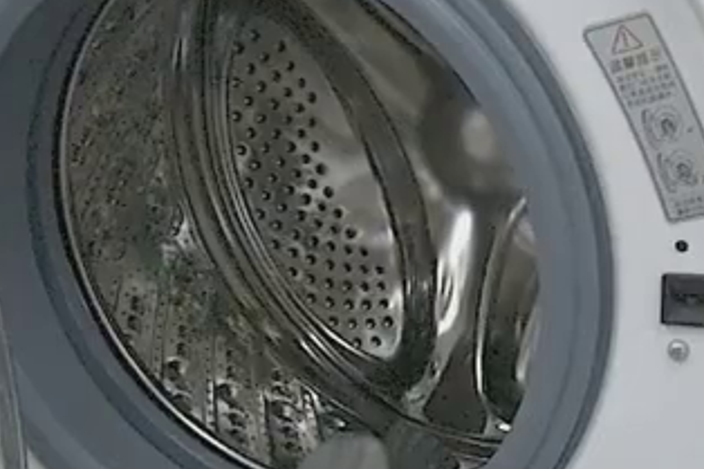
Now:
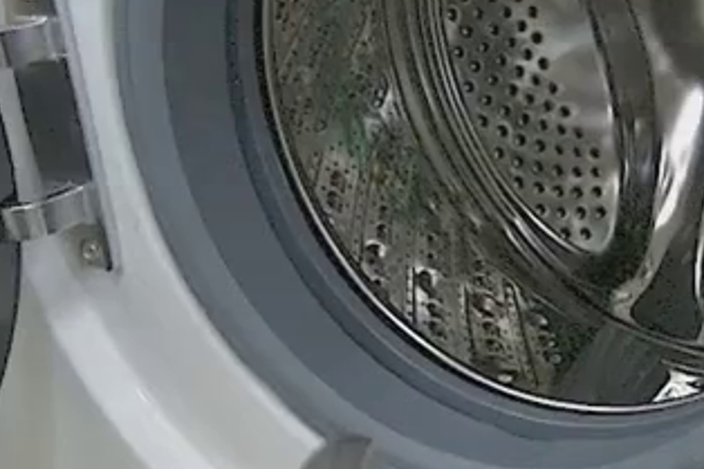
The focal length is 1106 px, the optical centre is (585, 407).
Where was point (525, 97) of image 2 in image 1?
[313, 222]
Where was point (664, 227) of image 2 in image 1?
[447, 333]
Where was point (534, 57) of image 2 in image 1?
[319, 186]
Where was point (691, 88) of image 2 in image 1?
[460, 210]
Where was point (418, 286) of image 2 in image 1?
[218, 397]
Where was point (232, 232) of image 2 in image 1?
[36, 355]
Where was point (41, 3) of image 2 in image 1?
out of view
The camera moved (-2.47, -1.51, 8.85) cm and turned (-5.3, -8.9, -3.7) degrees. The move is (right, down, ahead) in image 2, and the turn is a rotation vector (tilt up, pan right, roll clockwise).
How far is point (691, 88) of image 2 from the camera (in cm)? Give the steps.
Same point in image 1: (460, 210)
Lens distortion: small
Corrected for the turn = (460, 210) rotated by (5.3, 8.9, 3.7) degrees = (648, 101)
Parallax in x = 648 − 691 = -43 px
Pixels from centre = 648 − 585 = 63 px
Depth = (focal length × move right − pixels from centre × move ahead) ÷ parallax = (1106 × (-2.47) − 63 × 8.85) ÷ (-43) = (-2731.82 − 557.55) ÷ (-43) = -3289.37 ÷ (-43) = 76.5 cm
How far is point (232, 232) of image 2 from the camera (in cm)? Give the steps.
Same point in image 1: (36, 355)
Lens distortion: small
Corrected for the turn = (36, 355) rotated by (5.3, 8.9, 3.7) degrees = (240, 230)
Parallax in x = 240 − 232 = 8 px, too small to triangulate
Depth ≈ 50.7 cm
